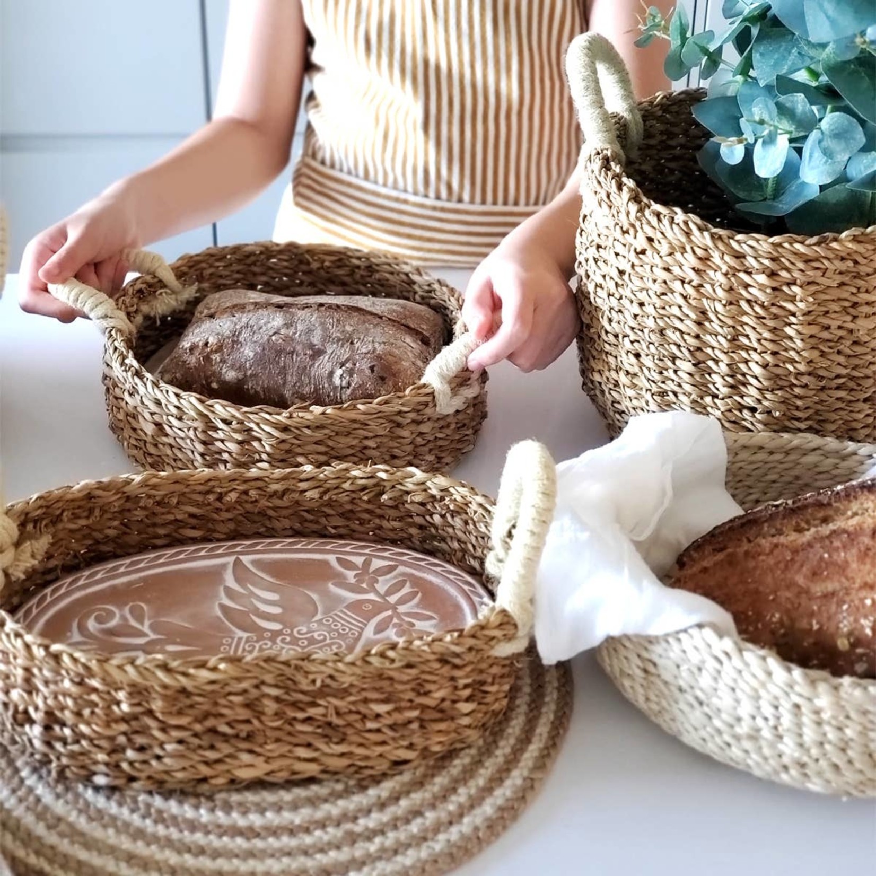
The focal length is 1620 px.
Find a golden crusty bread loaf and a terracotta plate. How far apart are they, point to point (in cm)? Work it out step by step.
Golden crusty bread loaf: pixel (300, 347), depth ≈ 113.3 cm
Terracotta plate: pixel (254, 598), depth ≈ 95.6 cm
Gap in the image plane ≈ 15.9 cm
Depth gap = 113.3 − 95.6 = 17.7 cm
Straight-line distance = √(gap in the image plane² + depth gap²) = √(15.9² + 17.7²) = 23.8 cm
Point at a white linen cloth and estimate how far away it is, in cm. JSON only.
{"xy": [631, 534], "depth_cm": 96.8}
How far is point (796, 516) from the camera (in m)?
0.945
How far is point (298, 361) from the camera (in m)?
1.126
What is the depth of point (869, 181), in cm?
98.7
